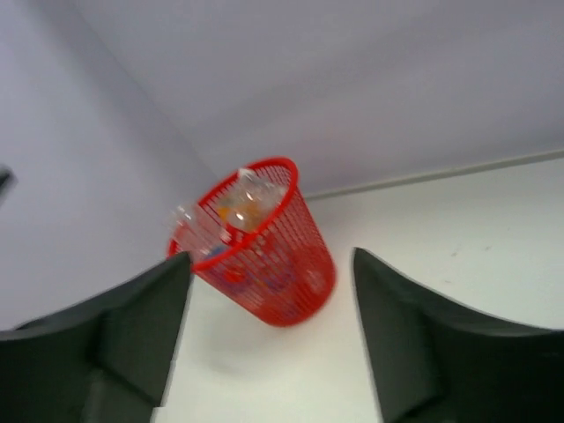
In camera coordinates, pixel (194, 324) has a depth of 75.1 cm.
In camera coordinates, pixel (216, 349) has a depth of 65.6 cm.
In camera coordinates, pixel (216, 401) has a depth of 56.2 cm.
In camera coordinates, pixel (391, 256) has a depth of 58.8 cm.
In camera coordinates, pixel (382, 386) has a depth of 10.8 cm.
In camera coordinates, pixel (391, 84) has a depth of 62.5 cm.
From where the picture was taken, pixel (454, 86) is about 58.3 cm away.
